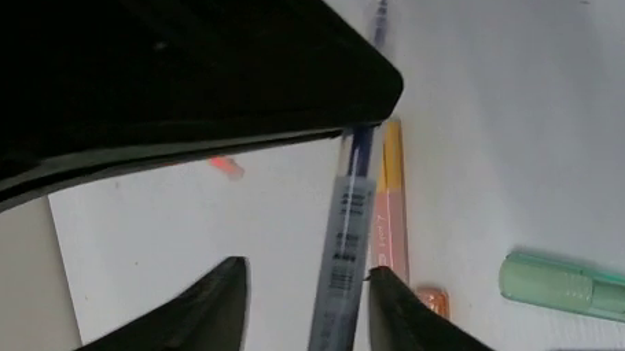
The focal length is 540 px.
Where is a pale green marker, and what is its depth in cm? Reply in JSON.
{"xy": [588, 289], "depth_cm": 27.6}
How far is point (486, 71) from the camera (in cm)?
30.6
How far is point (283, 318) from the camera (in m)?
0.422
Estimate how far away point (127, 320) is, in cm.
55.7
